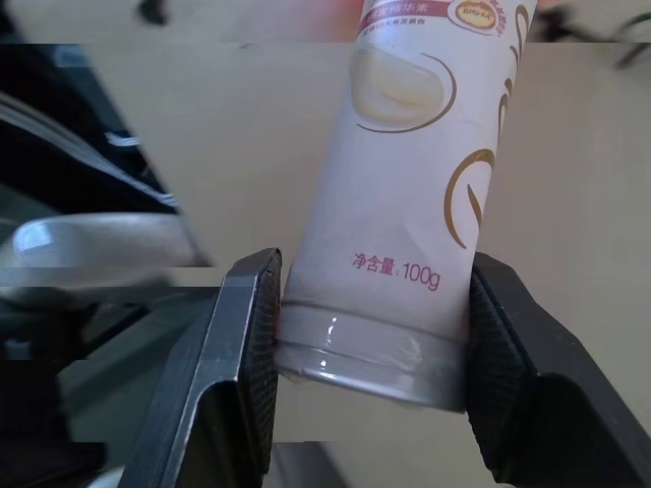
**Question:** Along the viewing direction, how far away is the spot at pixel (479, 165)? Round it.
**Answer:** approx. 3in

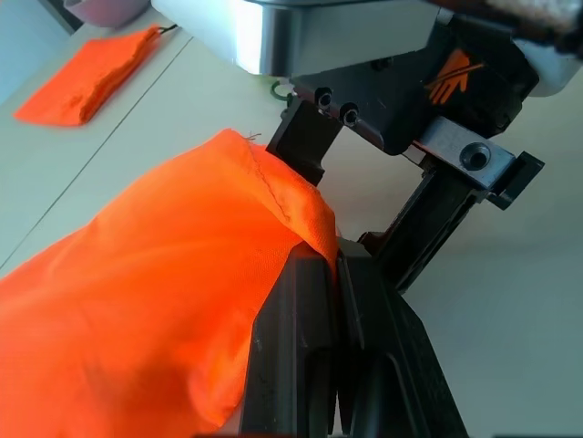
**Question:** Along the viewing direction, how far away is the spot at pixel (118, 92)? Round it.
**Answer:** approx. 15in

